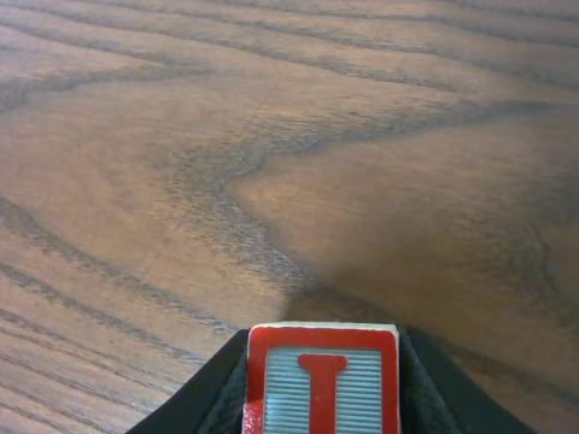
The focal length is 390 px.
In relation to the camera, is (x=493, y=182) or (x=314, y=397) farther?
(x=493, y=182)

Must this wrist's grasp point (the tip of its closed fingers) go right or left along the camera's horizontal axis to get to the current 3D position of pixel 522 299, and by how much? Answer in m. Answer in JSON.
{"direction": "right", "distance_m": 0.052}

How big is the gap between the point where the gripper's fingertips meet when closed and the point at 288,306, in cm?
2.0

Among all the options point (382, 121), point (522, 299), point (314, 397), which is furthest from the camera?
point (382, 121)

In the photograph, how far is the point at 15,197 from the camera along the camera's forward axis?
14.7 cm

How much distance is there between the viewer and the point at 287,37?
13.4 cm

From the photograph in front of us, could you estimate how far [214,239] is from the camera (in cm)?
12.2

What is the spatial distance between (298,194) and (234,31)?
67mm

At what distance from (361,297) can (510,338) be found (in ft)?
0.13

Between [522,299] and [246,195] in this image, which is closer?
[522,299]

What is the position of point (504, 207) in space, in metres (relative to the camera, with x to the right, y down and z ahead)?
(0.059, -0.002, 0.102)

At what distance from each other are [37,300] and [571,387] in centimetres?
15.6

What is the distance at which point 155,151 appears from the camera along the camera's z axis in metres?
0.14

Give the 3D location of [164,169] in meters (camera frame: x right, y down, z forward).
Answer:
(-0.041, -0.016, 0.133)

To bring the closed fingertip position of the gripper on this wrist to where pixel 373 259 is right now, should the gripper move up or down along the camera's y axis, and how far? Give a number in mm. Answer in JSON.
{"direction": "up", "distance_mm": 23}

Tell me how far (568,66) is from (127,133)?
14.3cm

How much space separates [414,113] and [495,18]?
1.59 inches

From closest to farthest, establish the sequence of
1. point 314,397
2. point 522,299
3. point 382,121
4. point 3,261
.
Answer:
point 314,397 → point 522,299 → point 382,121 → point 3,261

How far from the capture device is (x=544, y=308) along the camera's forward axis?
0.09 metres

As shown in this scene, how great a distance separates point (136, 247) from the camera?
0.13 metres

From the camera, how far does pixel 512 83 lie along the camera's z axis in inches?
4.30

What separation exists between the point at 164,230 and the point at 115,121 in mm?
48

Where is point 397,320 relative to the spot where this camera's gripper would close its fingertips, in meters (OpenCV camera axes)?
(0.021, -0.007, 0.007)

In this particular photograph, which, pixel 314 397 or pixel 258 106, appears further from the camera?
pixel 258 106

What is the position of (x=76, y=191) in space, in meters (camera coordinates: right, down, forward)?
(-0.073, -0.009, 0.141)

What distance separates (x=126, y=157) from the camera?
0.455 feet

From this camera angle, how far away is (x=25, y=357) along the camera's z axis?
0.13 metres
